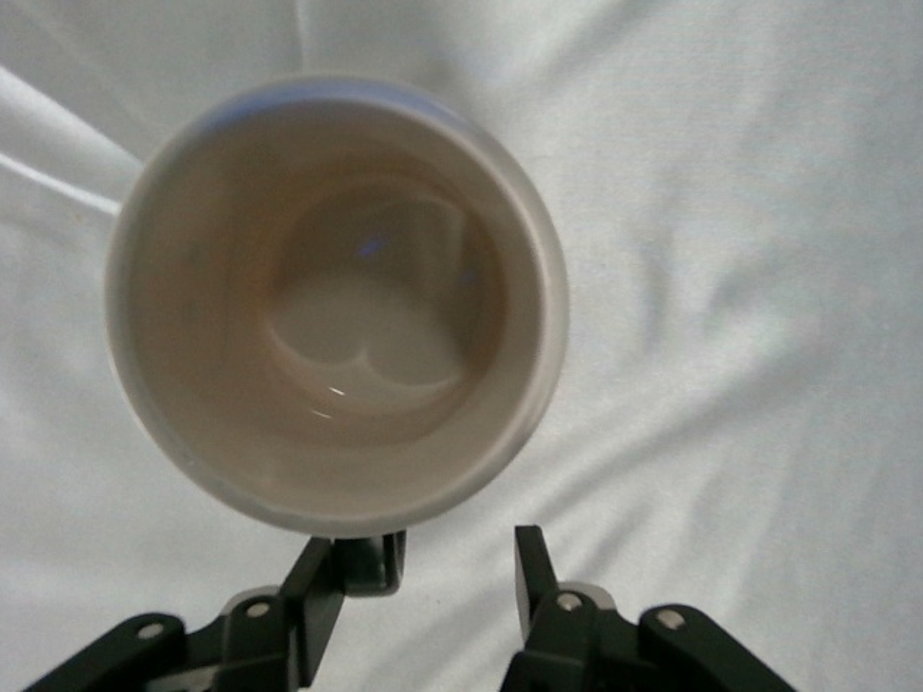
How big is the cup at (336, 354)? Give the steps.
Actual size ≈ 9.8 cm
Edges: (336, 78), (336, 537)
Size in pixels = 537 - 78 = 459 px
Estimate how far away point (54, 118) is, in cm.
17.8
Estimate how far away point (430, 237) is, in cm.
17.6
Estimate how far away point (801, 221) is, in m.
0.197
